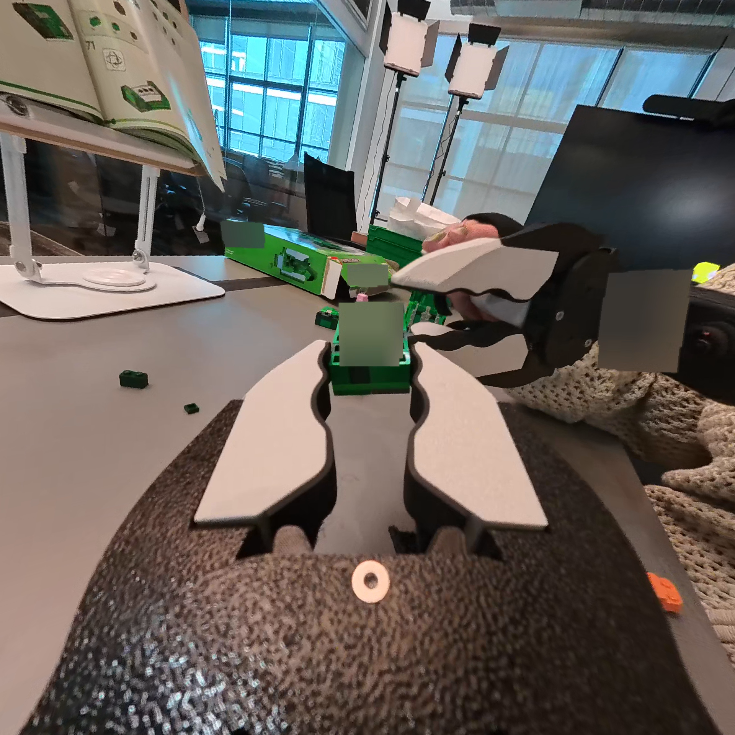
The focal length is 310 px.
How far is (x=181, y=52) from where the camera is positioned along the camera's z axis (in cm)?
39.4

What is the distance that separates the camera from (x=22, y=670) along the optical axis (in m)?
0.104

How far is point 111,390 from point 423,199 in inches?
179.46

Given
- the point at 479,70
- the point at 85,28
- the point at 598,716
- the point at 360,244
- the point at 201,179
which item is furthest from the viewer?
the point at 201,179

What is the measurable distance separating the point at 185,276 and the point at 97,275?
4.54 inches

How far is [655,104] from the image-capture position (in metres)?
2.016

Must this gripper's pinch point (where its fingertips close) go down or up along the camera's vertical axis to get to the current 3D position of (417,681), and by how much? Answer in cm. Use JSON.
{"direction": "down", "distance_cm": 5.0}

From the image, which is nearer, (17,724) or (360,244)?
(17,724)

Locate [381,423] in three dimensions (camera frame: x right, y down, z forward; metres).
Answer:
(0.013, 0.051, 0.278)

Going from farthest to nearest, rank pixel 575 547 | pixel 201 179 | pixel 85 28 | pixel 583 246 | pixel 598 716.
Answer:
pixel 201 179
pixel 85 28
pixel 583 246
pixel 575 547
pixel 598 716

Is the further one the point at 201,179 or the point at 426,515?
the point at 201,179

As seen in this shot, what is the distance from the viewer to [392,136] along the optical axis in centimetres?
409.0

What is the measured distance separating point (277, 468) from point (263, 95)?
19.597ft

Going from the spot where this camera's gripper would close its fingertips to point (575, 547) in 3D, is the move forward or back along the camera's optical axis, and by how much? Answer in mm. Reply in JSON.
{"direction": "back", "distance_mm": 86}

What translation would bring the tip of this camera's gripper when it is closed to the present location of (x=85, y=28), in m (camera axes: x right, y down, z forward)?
(-0.255, -0.297, 0.135)

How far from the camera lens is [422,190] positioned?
4.149 m

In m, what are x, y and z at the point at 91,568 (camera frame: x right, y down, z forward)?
(-0.119, 0.087, 0.133)

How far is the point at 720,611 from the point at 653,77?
4842 mm

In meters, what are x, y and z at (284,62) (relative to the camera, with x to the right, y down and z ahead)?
(-1.115, -4.084, 4.130)

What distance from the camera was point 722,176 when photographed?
2.023m

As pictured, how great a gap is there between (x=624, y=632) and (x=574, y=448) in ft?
1.058

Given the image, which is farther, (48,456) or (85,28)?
(85,28)

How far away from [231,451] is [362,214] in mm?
4895

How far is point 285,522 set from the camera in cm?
6.6

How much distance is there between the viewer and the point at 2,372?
21.9cm

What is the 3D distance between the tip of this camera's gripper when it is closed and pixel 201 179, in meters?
4.129

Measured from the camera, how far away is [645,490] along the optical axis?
286mm
